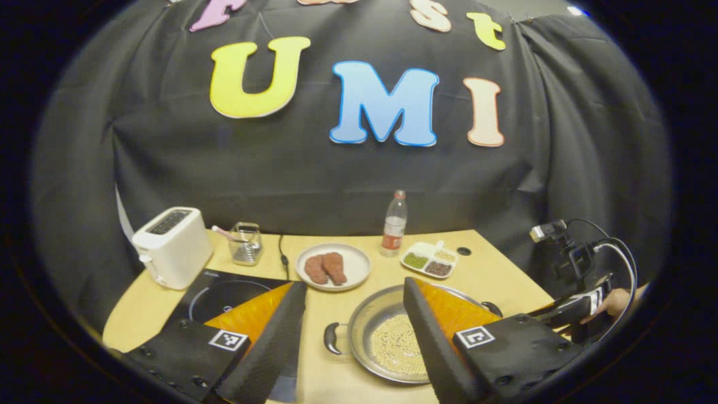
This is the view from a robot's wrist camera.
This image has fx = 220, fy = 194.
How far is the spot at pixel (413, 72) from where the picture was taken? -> It's roughly 56.5 cm from the lens.
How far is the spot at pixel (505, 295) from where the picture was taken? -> It's roughly 43.9 cm from the lens.
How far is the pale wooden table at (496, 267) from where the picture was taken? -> It's roughly 56.9 cm from the lens.
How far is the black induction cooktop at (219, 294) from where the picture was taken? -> It's roughly 36.5 cm from the lens.
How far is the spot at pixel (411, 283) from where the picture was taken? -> It's roughly 13.8 cm from the lens.
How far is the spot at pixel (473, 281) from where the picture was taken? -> It's roughly 52.2 cm from the lens.
